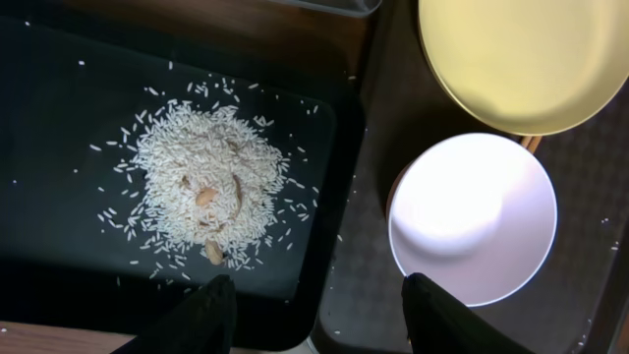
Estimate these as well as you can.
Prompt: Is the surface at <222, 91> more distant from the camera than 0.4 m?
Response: no

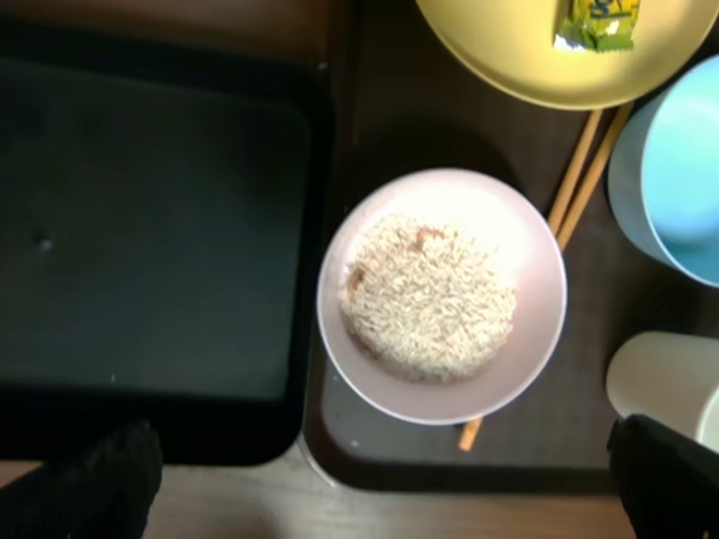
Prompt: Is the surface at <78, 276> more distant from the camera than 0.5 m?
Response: no

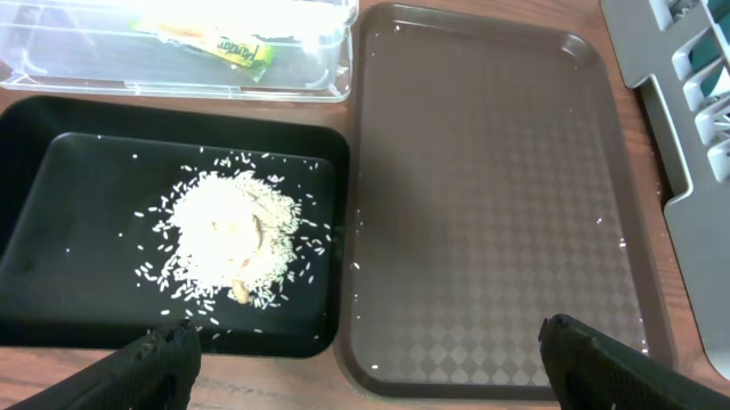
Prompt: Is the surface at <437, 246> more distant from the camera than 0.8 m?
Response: no

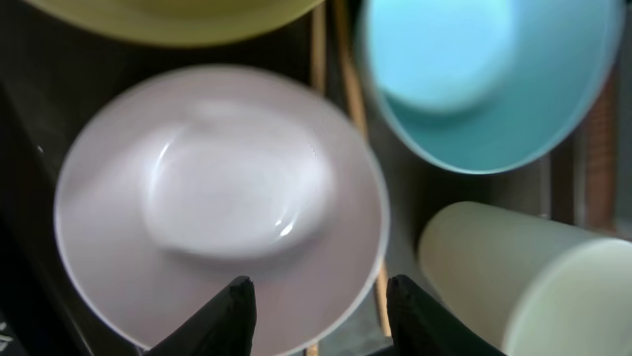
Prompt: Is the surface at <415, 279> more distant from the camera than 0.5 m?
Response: no

